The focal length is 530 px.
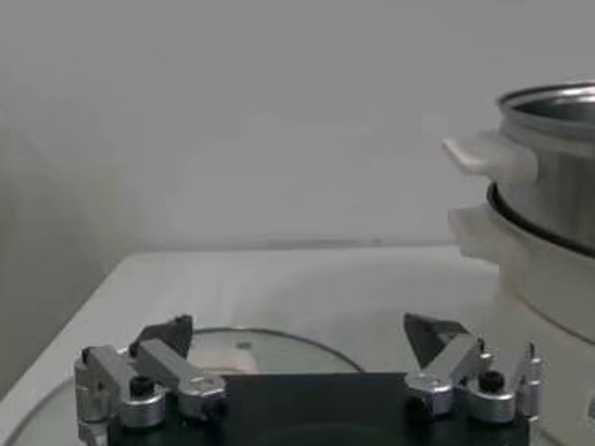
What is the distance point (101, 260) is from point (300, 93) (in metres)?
0.368

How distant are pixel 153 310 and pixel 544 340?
1.259ft

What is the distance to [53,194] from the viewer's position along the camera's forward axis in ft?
2.342

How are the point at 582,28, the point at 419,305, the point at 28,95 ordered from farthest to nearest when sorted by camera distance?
the point at 28,95, the point at 582,28, the point at 419,305

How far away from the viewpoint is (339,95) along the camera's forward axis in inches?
25.64

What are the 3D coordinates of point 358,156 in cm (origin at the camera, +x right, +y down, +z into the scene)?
(7.7, -8.5, 67.6)

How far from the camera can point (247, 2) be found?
619 millimetres

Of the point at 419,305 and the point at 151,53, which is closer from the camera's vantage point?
the point at 419,305

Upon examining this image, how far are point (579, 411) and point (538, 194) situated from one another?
13.2 cm

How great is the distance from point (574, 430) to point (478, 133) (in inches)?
7.90

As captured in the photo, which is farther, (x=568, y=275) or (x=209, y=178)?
(x=209, y=178)

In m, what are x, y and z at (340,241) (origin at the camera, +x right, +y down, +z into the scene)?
(0.057, 0.024, 0.713)

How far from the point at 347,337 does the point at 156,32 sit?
42.9 centimetres

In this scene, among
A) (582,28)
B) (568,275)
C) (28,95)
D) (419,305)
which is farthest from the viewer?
(28,95)

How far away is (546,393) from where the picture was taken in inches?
13.78

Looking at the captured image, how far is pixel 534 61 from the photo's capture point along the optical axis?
62.8cm

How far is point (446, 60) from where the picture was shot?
2.072ft

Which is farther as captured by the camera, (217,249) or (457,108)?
(217,249)

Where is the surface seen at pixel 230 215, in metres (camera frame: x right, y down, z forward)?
(-0.092, -0.010, 0.711)

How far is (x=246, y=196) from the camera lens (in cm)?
70.1

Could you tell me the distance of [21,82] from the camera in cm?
66.5

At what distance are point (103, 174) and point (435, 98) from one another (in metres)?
0.444

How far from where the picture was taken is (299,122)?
0.665 meters
